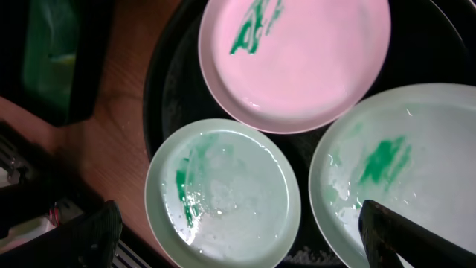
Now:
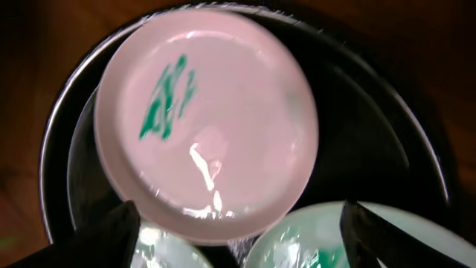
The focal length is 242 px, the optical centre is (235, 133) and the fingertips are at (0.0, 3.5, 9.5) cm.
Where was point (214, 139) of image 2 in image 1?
[294, 49]
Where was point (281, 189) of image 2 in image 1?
[350, 89]
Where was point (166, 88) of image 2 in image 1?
[258, 11]
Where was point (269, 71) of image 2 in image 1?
out of view
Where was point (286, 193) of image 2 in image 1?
[355, 92]
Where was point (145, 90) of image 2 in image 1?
[239, 13]
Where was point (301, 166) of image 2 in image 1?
[371, 66]
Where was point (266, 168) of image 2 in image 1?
[337, 72]
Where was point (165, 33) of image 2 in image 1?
out of view
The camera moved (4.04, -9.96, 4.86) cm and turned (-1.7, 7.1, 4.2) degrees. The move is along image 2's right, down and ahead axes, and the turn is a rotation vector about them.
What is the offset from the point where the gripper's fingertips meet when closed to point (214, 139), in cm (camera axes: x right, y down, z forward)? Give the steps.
In image 1: (294, 49)
Lens distortion: small
Corrected for the turn = (294, 49) rotated by (1.7, -7.1, -4.2) degrees = (257, 40)
Disparity in y = 40 - 139 = -99 px
Pixels from centre = 40 - 133 = -93 px
Depth = (focal length * move down - pixels from centre * move ahead) / disparity = (242 * (-9.96) - (-93) * 4.86) / (-99) = (-2410.32 - (-451.98)) / (-99) = -1958.34 / (-99) = 19.8 cm
Right of the camera = (x - centre x) * depth / focal length = (214 - 235) * 19.8 / 242 = -1.7 cm
Down from the camera = (y - centre y) * depth / focal length = (139 - 133) * 19.8 / 242 = 0.5 cm
Offset = (right, down, depth) - fingertips = (-1.7, 0.5, 19.8) - (0.0, 3.5, 9.5) = (-1.7, -3.0, 10.3) cm
Is that point where the fingertips would close? no
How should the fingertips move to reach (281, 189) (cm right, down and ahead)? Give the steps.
In image 1: (350, 89)
Lens distortion: small
Corrected for the turn = (350, 89) rotated by (1.7, -7.1, -4.2) degrees = (312, 77)
Disparity in y = 77 - 189 = -112 px
Pixels from centre = 77 - 133 = -56 px
Depth = (focal length * move down - pixels from centre * move ahead) / disparity = (242 * (-9.96) - (-56) * 4.86) / (-112) = (-2410.32 - (-272.16)) / (-112) = -2138.16 / (-112) = 19.1 cm
Right of the camera = (x - centre x) * depth / focal length = (281 - 235) * 19.1 / 242 = 3.6 cm
Down from the camera = (y - centre y) * depth / focal length = (189 - 133) * 19.1 / 242 = 4.4 cm
Offset = (right, down, depth) - fingertips = (3.6, 4.4, 19.1) - (0.0, 3.5, 9.5) = (3.6, 0.9, 9.6) cm
Is that point where the fingertips would close? no
